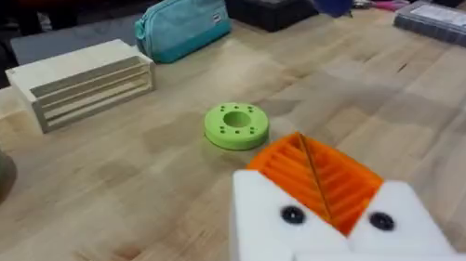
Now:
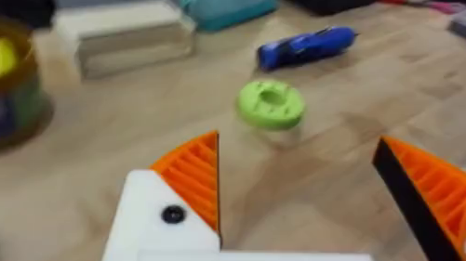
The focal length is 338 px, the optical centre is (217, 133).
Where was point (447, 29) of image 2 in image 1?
[394, 25]
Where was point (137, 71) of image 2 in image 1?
[99, 115]
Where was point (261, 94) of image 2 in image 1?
[226, 116]
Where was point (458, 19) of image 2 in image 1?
[402, 14]
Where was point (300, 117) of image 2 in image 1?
[267, 133]
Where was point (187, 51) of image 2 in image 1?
[148, 85]
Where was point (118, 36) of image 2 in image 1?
[74, 83]
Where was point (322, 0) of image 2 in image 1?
[272, 16]
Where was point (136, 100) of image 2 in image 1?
[101, 144]
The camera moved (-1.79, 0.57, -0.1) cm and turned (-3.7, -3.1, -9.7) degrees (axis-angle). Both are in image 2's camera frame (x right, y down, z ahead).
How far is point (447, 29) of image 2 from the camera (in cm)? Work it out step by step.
Match in image 1: (394, 25)
Lens distortion: small
Without the rotation = (394, 25) rotated by (3.7, 3.1, 9.7) degrees = (441, 32)
Disparity in x = 441 - 447 = -6 px, too small to triangulate
Estimated depth ≈ 76.4 cm
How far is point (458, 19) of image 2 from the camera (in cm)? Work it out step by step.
Match in image 1: (402, 14)
Lens distortion: small
Without the rotation = (402, 14) rotated by (3.7, 3.1, 9.7) degrees = (452, 21)
Disparity in x = 452 - 458 = -6 px, too small to triangulate
Estimated depth ≈ 73.9 cm
